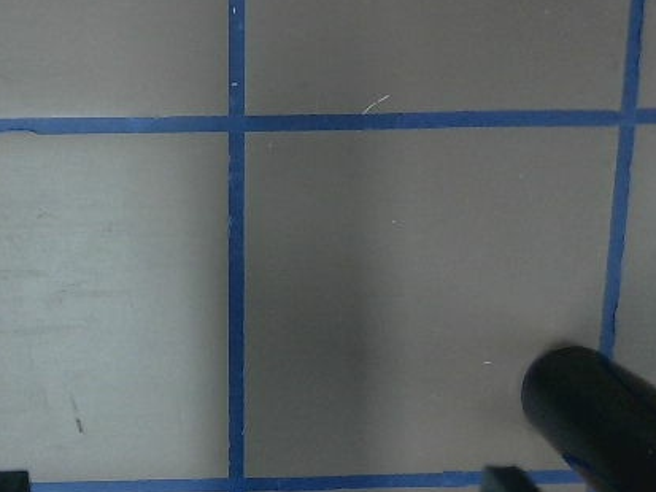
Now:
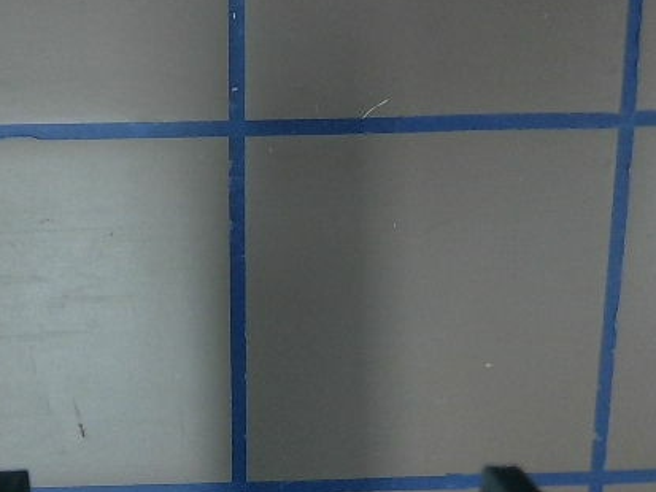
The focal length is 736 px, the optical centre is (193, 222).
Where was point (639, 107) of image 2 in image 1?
[640, 104]
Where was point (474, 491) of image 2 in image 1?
[473, 488]
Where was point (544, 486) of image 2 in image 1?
[543, 484]
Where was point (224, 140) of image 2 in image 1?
[224, 135]
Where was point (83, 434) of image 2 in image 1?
[80, 429]
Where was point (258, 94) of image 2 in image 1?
[258, 90]
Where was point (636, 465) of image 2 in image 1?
hidden
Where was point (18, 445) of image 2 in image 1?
[15, 440]
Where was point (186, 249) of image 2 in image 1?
[185, 245]
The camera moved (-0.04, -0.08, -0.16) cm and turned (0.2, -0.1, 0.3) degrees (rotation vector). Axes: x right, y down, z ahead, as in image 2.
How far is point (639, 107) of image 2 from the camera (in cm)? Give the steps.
Match in image 1: (640, 104)
Lens distortion: small
With the camera's turn undone = (640, 104) rotated by (-0.2, 0.1, -0.3) degrees = (641, 104)
Parallax in y = 104 - 107 = -3 px, too small to triangulate
Depth ≈ 45.2 cm
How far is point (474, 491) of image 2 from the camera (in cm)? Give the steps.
Match in image 1: (473, 488)
Lens distortion: small
With the camera's turn undone = (473, 488) rotated by (-0.2, 0.1, -0.3) degrees = (476, 490)
Parallax in x = 476 - 474 = 2 px, too small to triangulate
Depth ≈ 49.3 cm
